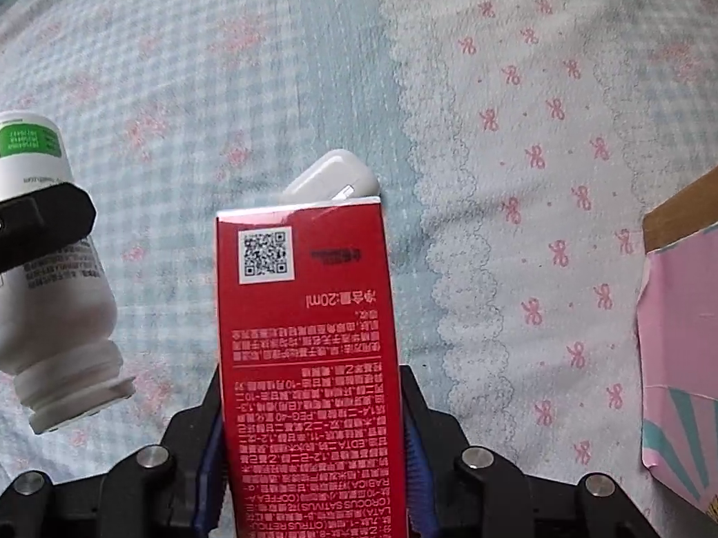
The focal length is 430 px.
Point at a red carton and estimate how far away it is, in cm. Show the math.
Position in the image: (308, 359)
Edges: (223, 415), (400, 401)
Apparent size = sqrt((400 - 223)^2 + (415 - 401)^2) = 178 px
Actual size ≈ 3.9 cm
Depth = focal length * actual size / apparent size = 430 * 3.9 / 178 = 9.4 cm
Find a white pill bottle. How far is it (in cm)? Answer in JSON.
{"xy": [47, 313], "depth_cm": 10.0}
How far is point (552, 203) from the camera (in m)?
0.225
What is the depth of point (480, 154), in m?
0.242
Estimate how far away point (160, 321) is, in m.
0.280
